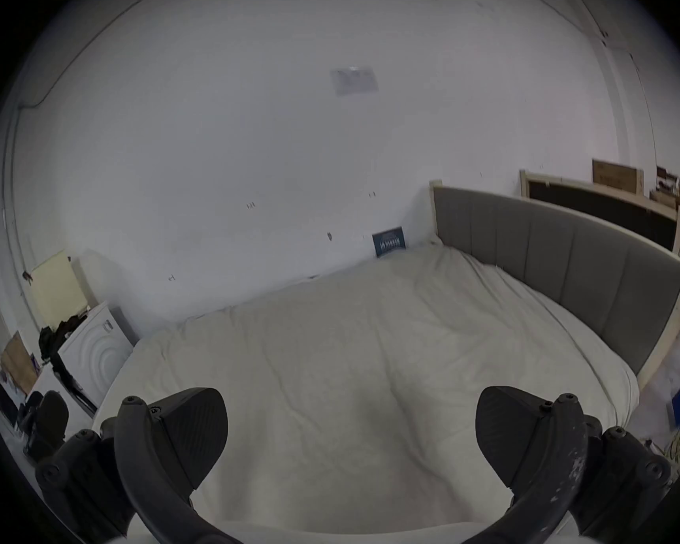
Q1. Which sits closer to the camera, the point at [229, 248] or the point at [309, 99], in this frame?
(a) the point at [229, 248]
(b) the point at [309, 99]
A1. (b) the point at [309, 99]

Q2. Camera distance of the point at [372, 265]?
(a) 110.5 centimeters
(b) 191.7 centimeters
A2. (a) 110.5 centimeters

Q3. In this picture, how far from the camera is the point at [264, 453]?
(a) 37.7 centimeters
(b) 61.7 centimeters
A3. (a) 37.7 centimeters

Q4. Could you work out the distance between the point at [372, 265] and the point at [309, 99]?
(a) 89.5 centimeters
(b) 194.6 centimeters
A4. (a) 89.5 centimeters

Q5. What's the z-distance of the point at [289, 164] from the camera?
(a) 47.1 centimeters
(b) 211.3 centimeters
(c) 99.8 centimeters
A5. (c) 99.8 centimeters

